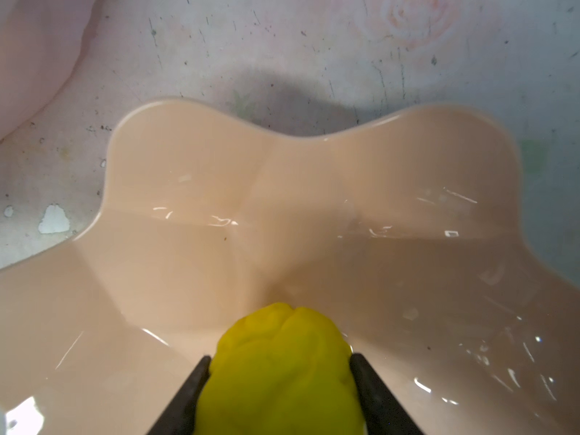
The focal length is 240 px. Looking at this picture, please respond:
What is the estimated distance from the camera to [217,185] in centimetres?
11.6

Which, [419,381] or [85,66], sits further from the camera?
[85,66]

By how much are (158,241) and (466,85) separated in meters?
0.184

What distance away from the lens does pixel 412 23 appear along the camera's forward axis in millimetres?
145

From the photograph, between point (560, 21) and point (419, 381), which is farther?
point (560, 21)

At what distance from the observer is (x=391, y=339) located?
0.125 meters

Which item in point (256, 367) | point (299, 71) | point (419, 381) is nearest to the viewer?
point (256, 367)

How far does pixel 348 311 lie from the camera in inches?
4.95

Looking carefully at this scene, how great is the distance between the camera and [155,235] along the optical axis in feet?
0.392

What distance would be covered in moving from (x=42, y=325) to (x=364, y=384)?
12.4cm

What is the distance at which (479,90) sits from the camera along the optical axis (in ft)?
0.472

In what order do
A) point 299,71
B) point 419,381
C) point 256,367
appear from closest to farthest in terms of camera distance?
point 256,367, point 419,381, point 299,71

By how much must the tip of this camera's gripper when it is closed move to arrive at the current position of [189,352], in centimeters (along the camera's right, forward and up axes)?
(-4.8, 3.1, -1.4)

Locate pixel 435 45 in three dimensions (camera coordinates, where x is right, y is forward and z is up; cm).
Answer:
(8.0, 14.4, 9.0)

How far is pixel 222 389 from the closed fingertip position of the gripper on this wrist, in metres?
0.029

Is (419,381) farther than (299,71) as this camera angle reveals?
No

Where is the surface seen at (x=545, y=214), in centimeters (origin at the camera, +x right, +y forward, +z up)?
(13.8, 14.2, 0.2)

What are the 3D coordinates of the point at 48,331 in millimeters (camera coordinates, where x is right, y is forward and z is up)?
(-99, 92, -43)

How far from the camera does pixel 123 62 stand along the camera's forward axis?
0.477 ft

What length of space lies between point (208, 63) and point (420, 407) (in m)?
0.209

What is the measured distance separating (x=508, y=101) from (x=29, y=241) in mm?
295

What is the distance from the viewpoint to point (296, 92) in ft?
0.472

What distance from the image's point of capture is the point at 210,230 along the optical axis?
12.1 cm

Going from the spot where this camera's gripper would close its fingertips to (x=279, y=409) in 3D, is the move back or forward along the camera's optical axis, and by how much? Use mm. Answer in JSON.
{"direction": "back", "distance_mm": 28}

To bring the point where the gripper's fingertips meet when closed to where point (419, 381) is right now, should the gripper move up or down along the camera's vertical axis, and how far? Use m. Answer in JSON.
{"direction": "down", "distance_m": 0.023}

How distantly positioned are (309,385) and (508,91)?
17.5 cm

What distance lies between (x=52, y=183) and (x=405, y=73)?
0.221 m
